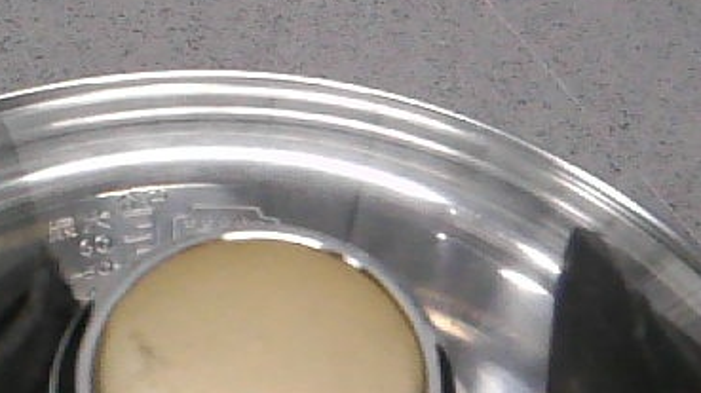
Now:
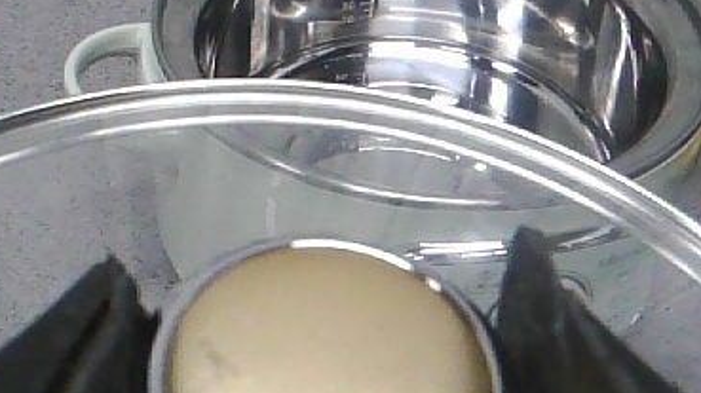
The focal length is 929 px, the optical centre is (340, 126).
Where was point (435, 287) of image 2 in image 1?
moved
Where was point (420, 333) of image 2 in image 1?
moved
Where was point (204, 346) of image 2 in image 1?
moved
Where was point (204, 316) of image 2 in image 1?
moved
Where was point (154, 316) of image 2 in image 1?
on the gripper
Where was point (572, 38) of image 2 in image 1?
out of view
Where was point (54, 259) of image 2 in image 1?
out of view
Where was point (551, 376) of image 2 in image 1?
on the gripper
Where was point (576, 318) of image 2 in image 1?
on the gripper
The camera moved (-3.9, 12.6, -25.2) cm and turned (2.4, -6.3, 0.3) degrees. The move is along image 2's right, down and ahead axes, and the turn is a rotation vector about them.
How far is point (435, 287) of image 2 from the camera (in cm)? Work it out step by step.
Same point in image 1: it moved, so can't triangulate
Depth: about 10.9 cm
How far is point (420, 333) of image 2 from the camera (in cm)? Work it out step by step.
Same point in image 1: it moved, so can't triangulate
Depth: about 10.4 cm
